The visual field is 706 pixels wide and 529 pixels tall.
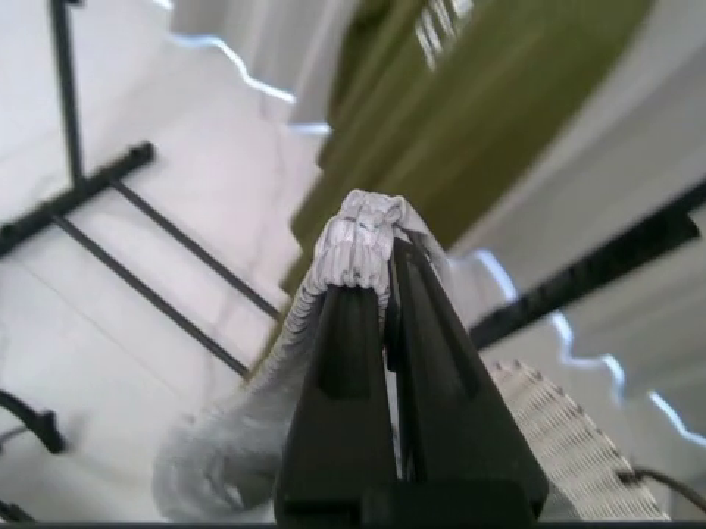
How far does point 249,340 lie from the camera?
980 millimetres

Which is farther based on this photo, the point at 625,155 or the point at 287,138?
the point at 287,138

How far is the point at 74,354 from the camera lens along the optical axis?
33.01 inches

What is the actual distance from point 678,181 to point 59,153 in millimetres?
1308

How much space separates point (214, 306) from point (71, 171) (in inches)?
14.92

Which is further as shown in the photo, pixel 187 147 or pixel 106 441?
pixel 187 147

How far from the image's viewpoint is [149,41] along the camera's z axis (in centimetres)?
126.6

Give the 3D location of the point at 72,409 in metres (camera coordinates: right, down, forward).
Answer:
(-0.481, 0.249, 0.795)

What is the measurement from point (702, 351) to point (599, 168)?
0.548 meters

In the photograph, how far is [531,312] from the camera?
55.4 cm

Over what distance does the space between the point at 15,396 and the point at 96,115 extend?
65.6 cm

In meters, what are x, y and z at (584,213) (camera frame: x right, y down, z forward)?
(0.541, -0.119, 1.125)

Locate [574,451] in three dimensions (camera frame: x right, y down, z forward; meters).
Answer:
(0.319, 0.271, 0.692)

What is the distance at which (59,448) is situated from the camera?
748 mm

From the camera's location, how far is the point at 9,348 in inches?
31.44

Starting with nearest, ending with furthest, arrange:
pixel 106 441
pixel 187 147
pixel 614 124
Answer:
1. pixel 106 441
2. pixel 614 124
3. pixel 187 147

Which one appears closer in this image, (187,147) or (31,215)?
(31,215)

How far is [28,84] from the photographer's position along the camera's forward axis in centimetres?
105.7

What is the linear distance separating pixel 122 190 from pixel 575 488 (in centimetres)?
101.5

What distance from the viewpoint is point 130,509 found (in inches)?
29.94

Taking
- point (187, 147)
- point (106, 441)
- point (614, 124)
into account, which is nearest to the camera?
point (106, 441)

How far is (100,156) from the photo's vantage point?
104.6 centimetres

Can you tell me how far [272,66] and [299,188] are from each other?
364mm
